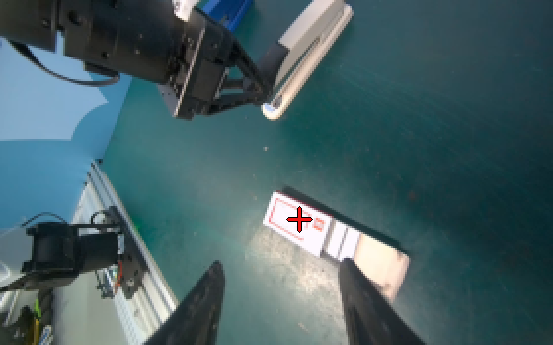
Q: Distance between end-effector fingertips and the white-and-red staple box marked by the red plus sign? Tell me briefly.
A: 11.3 centimetres in a straight line.
